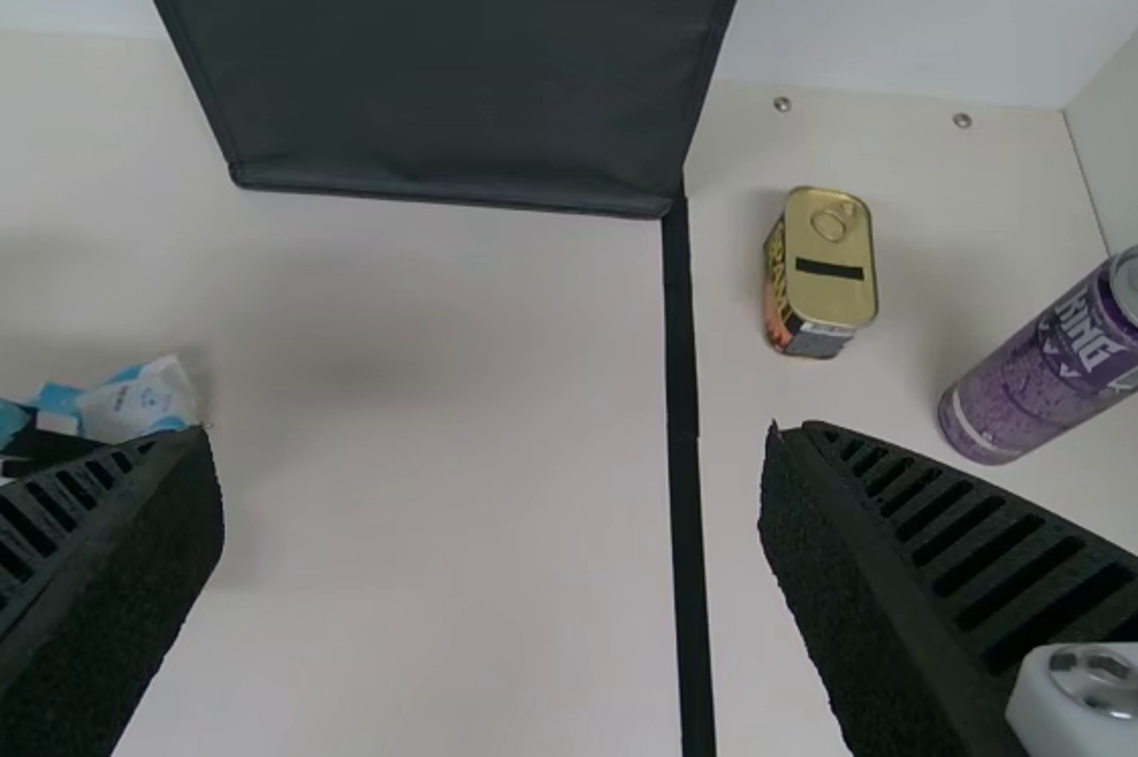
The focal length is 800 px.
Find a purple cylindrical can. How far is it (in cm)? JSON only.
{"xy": [1120, 326], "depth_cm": 35.8}
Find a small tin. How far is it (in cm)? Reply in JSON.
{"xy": [819, 294], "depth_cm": 47.3}
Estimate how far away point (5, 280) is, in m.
0.486
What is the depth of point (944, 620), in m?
0.075
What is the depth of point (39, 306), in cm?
48.1
